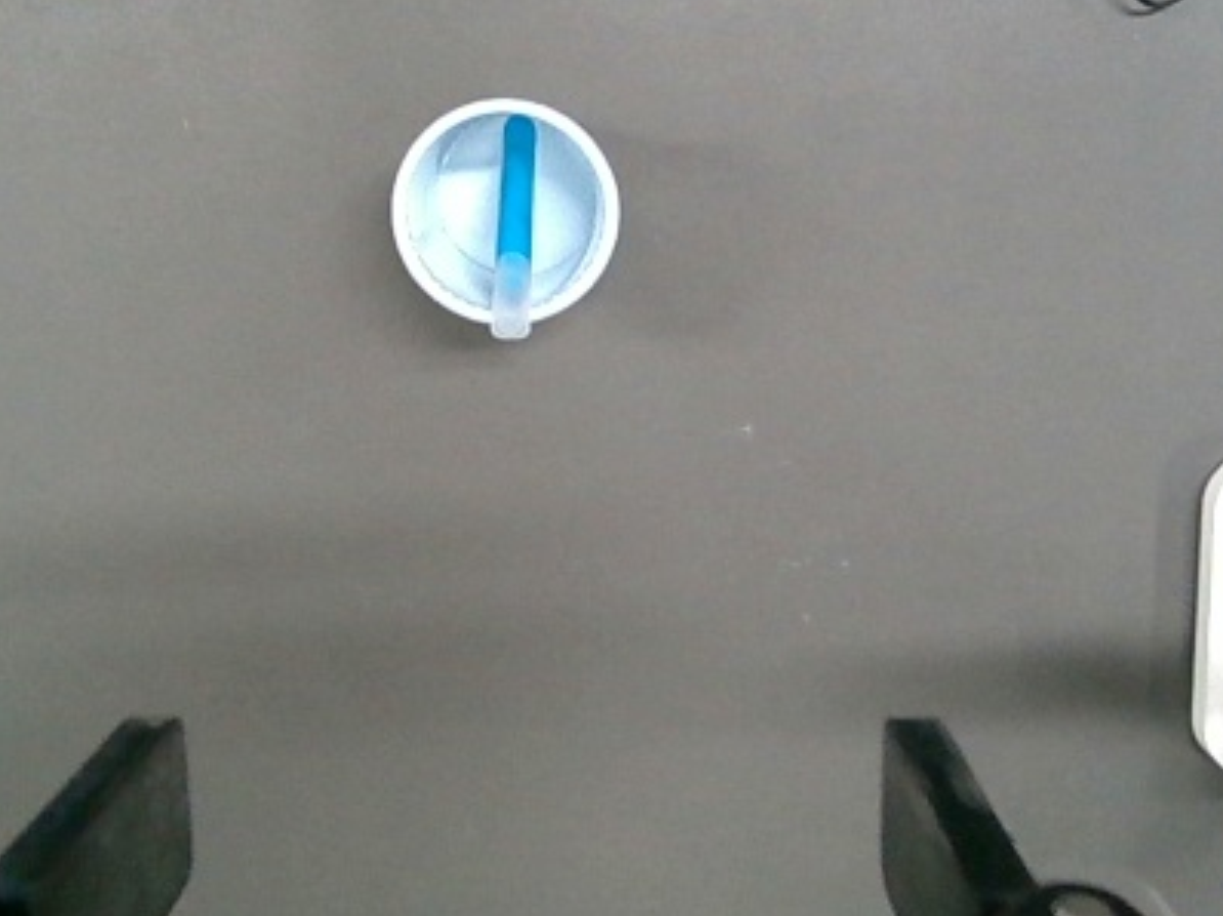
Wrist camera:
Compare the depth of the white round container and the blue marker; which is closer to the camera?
The blue marker.
